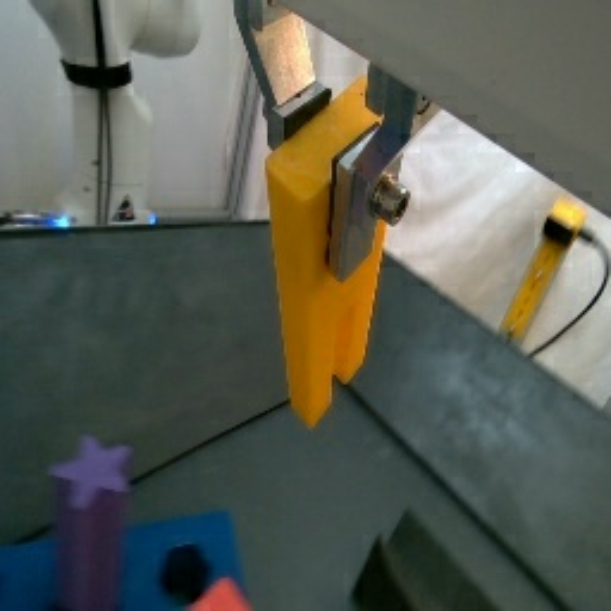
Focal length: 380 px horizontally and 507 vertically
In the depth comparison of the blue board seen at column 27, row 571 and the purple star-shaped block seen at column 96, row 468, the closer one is the purple star-shaped block.
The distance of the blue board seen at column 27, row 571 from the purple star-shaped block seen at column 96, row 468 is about 0.11 m.
